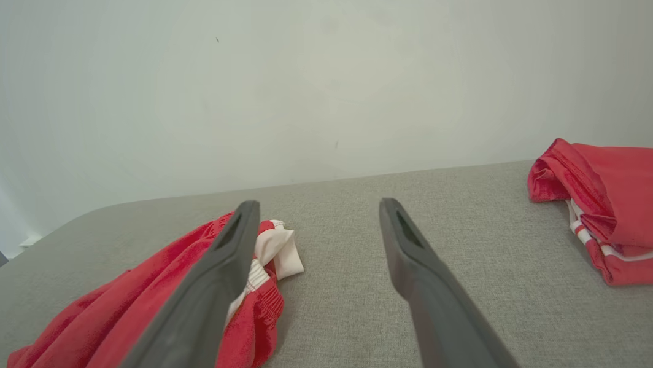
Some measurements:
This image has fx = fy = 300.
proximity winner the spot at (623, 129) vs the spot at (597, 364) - The spot at (597, 364).
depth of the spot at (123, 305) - 198 mm.
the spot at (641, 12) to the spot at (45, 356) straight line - 787 mm.
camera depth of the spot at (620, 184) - 237 mm.
